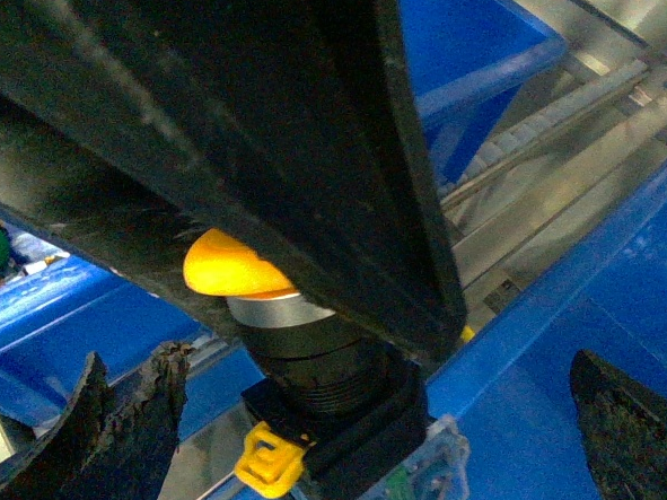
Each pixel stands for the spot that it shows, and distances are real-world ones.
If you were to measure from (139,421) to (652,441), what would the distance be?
8.9 centimetres

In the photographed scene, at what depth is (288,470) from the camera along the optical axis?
108 millimetres

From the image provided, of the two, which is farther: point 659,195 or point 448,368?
point 659,195

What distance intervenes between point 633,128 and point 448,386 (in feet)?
1.937

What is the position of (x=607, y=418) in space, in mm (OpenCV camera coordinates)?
(53, 33, 85)

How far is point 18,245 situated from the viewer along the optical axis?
13.47 inches

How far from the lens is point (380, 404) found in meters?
0.117

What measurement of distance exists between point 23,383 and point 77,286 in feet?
0.276

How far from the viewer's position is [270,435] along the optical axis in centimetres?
11.5

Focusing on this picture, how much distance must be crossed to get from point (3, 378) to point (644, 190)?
0.399 m

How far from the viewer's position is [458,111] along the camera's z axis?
328 millimetres

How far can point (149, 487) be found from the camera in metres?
0.084

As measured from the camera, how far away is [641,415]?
0.251 ft

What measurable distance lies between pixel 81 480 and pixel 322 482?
0.199 ft

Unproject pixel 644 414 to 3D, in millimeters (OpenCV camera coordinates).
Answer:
(54, 29, 76)

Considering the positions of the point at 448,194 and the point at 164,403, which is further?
the point at 448,194

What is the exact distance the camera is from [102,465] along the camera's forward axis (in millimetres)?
69

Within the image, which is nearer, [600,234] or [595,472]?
[595,472]

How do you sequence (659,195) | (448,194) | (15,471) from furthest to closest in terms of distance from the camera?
(448,194) → (659,195) → (15,471)

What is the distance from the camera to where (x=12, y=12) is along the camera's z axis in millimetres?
39

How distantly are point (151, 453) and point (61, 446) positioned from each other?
20 mm

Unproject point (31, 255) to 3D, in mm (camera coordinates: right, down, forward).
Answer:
(-229, 4, 341)

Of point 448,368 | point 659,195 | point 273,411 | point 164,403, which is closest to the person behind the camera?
point 164,403
